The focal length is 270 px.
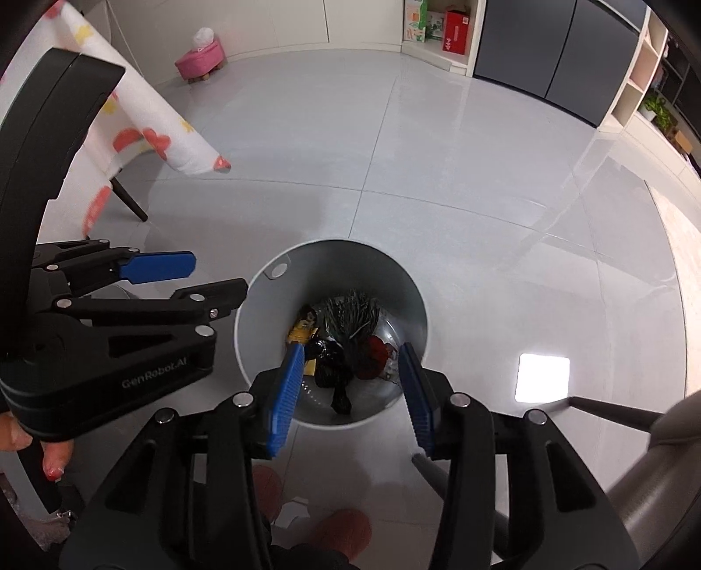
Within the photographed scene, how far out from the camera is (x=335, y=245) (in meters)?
0.321

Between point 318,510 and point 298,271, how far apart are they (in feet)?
1.612

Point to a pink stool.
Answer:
(200, 59)

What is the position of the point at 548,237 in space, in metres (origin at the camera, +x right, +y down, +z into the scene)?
(0.570, -0.128, 0.611)

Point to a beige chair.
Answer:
(657, 474)

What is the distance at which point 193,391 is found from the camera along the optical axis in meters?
0.513

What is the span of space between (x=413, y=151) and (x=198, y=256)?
2.285 ft

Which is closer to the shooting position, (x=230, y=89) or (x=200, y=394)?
(x=200, y=394)

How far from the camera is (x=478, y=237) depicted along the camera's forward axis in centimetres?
61.8

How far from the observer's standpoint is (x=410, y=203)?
0.665 m

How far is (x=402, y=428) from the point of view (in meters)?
0.472

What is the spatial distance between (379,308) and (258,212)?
43.7 centimetres

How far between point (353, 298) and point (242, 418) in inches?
15.62

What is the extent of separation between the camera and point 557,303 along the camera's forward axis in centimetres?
53.9

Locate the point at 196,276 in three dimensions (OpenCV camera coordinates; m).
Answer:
(-0.399, -0.015, 0.623)

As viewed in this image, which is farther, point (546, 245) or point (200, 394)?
point (546, 245)

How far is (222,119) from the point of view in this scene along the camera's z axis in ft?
3.008

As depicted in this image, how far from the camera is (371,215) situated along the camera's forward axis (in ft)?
2.154

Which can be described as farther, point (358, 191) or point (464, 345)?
point (358, 191)
